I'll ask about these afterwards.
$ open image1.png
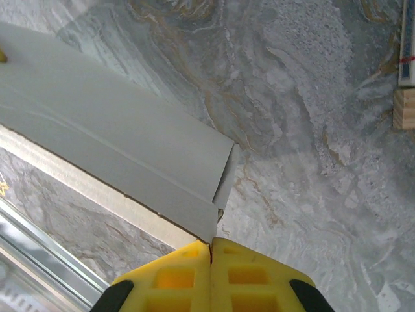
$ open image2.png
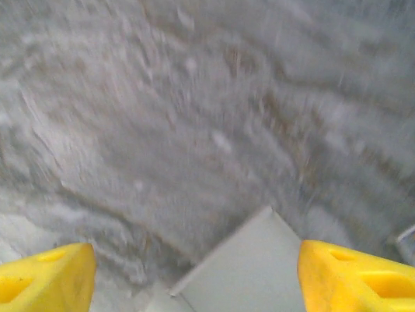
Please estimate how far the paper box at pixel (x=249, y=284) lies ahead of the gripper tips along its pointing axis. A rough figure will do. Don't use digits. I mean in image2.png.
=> Seventeen centimetres.
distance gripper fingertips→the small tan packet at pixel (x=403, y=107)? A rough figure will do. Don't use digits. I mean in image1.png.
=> Nineteen centimetres.
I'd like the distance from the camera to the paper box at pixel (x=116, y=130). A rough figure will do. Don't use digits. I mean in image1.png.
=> Thirteen centimetres.
